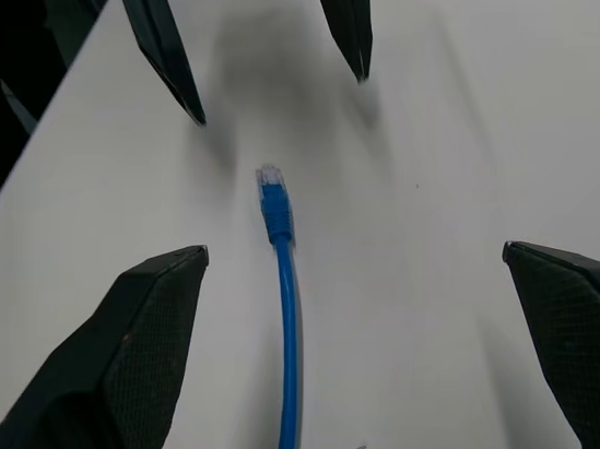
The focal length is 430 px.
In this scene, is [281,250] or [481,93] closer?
[281,250]

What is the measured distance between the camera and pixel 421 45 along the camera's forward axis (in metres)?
0.25

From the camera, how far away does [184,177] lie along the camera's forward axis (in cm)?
20.1

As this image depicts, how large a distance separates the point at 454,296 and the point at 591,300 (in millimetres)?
98

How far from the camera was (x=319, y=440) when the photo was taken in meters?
0.14

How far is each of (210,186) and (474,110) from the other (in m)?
0.14

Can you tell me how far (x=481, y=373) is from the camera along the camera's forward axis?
0.488 feet

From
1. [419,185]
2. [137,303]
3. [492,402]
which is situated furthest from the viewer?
[419,185]

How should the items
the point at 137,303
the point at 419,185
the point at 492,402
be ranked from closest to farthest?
the point at 137,303 → the point at 492,402 → the point at 419,185

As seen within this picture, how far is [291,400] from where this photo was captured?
143 millimetres

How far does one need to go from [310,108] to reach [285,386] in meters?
0.14

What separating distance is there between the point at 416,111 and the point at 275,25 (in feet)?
0.35

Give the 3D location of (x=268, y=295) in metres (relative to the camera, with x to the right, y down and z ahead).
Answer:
(-0.012, 0.028, 0.167)

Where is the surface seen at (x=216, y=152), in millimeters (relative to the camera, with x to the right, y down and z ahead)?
(-40, -35, 210)

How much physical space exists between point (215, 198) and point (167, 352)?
122 mm

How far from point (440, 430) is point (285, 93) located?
0.575 feet

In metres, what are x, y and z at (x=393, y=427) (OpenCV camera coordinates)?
(0.031, 0.067, 0.141)

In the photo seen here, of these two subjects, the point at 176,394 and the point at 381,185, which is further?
the point at 381,185

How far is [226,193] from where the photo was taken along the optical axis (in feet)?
0.64

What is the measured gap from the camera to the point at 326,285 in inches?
6.66

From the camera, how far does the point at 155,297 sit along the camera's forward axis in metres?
0.07

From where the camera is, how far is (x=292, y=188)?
7.75 inches
